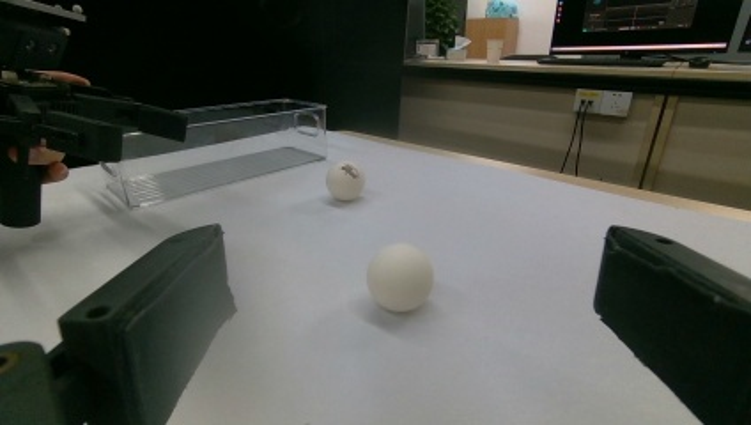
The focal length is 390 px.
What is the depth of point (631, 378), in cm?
18.5
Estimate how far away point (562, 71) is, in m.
1.387
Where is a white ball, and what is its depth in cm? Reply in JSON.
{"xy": [399, 270], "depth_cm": 21.3}
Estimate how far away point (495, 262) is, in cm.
28.4
